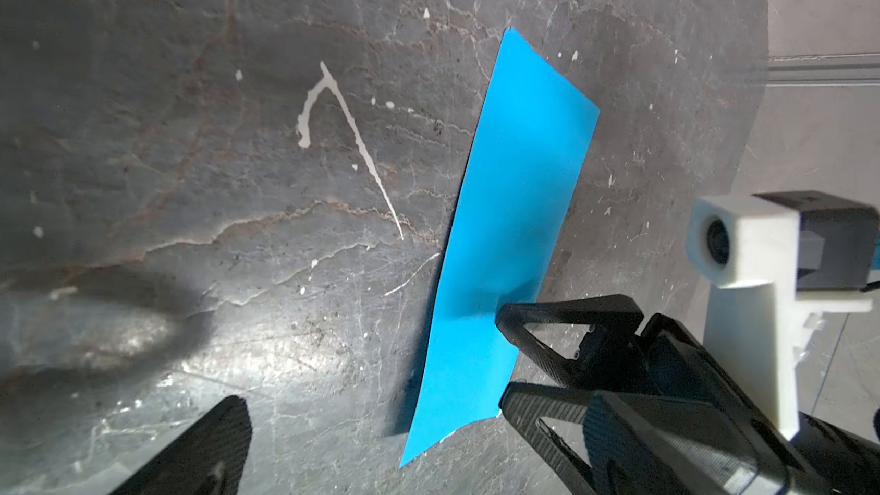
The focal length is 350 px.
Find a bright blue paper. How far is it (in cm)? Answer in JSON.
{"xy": [539, 118], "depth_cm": 19.1}
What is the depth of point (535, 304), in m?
0.203
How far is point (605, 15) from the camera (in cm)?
21.0
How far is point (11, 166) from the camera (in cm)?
7.3
